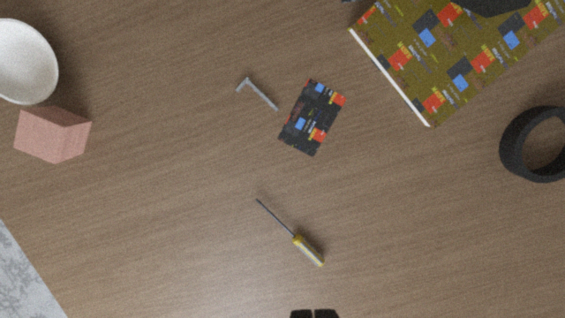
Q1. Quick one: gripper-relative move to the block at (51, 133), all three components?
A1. left 0.262m / up 0.020m / forward 0.238m

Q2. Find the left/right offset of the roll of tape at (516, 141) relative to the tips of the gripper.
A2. right 0.279m

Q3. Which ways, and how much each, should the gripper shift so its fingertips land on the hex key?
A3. left 0.035m / up 0.066m / forward 0.274m

